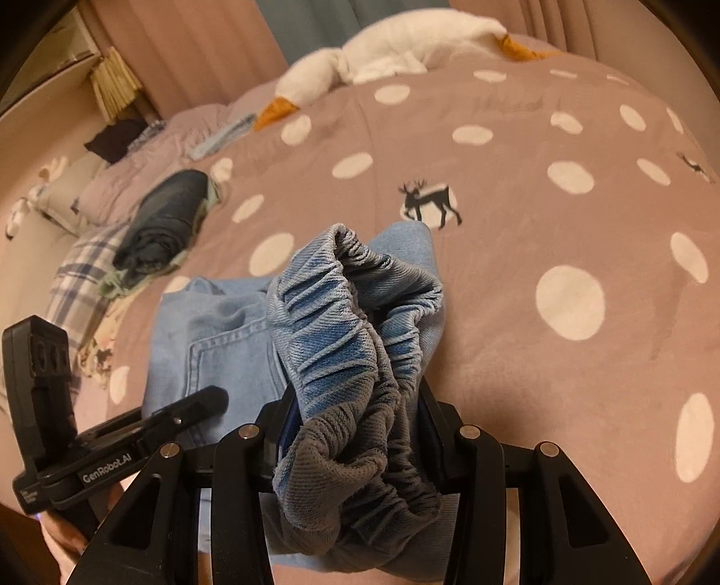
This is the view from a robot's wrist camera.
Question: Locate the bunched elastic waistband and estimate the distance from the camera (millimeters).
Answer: [342, 323], 89 millimeters

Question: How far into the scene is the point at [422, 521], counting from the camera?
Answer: About 76 millimeters.

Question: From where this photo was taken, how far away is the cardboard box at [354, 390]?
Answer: No cardboard box in view, so I can't say.

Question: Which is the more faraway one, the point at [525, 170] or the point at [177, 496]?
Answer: The point at [525, 170].

